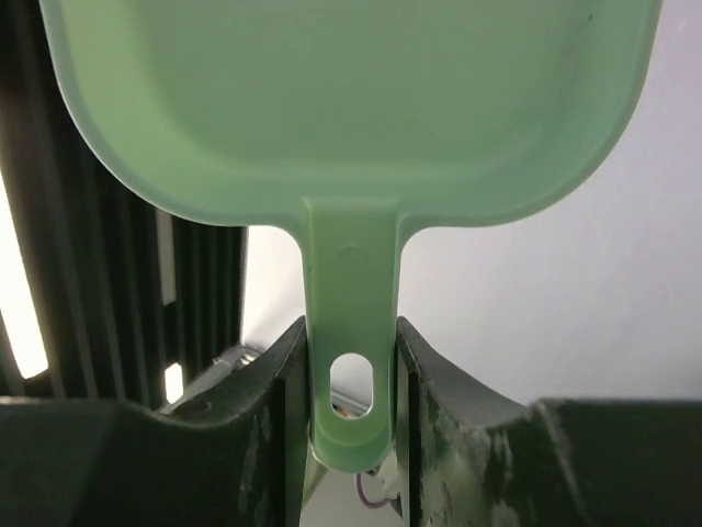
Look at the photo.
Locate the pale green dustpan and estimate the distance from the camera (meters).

351,99, 0.125 m

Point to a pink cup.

This image doesn't seem to have a pink cup in it.

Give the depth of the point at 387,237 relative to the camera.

0.115 m

